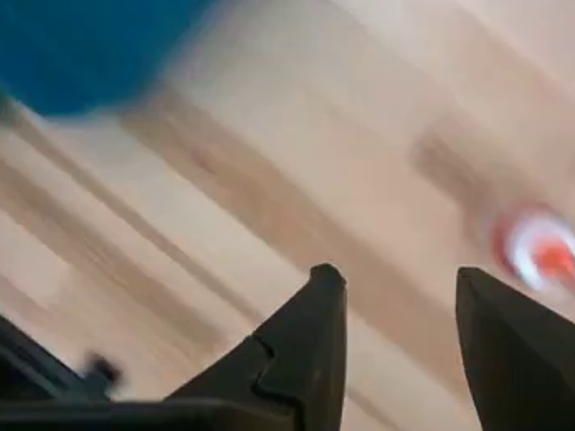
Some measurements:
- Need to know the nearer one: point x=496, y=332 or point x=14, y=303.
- point x=496, y=332
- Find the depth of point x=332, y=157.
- 31.3 centimeters
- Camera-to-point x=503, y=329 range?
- 7.7 centimeters
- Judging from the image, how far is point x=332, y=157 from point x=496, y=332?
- 23.9 centimeters
